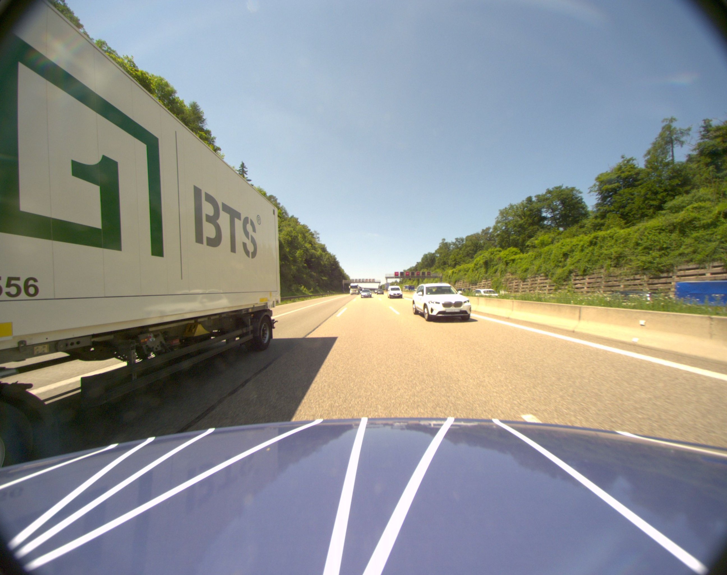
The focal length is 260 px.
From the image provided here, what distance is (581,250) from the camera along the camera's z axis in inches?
1411

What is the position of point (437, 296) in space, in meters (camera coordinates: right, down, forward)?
(3.69, 0.33, 13.03)

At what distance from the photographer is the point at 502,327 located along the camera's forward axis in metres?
9.58

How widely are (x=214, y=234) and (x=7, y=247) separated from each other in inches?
105

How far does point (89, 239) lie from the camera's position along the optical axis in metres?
2.45

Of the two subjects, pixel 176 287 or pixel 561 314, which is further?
pixel 561 314

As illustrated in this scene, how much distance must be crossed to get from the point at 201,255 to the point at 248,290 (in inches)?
67.3

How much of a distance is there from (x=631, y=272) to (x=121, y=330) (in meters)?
41.5

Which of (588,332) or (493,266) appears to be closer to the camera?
(588,332)

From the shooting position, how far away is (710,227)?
22.6m

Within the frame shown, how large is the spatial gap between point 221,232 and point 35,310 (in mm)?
2922

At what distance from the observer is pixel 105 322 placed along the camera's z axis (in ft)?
8.44

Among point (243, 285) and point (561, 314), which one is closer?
point (243, 285)

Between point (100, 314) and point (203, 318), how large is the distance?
1.58 meters

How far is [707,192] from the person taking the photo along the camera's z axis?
138 ft

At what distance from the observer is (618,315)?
6.50 m

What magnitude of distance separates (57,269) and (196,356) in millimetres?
2176

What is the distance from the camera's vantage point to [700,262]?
2264 cm

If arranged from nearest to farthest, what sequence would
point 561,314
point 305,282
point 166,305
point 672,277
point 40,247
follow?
point 40,247 < point 166,305 < point 561,314 < point 672,277 < point 305,282

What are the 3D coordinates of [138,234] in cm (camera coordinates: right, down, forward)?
(-264, -65, 298)

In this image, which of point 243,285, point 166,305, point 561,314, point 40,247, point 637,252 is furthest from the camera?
point 637,252

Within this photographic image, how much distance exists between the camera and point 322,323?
12.4 m

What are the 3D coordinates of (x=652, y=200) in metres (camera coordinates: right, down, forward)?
(59.31, -18.45, 52.71)
